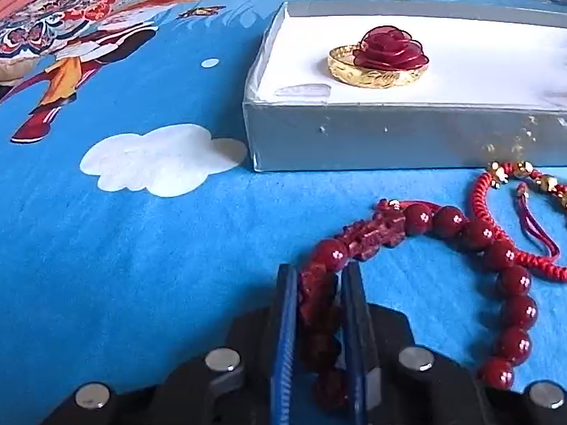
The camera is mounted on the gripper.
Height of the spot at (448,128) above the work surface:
0.8 inches
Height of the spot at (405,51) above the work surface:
0.8 inches
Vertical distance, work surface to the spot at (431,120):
1.0 inches
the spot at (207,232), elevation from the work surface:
0.0 inches
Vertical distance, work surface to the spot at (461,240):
0.0 inches
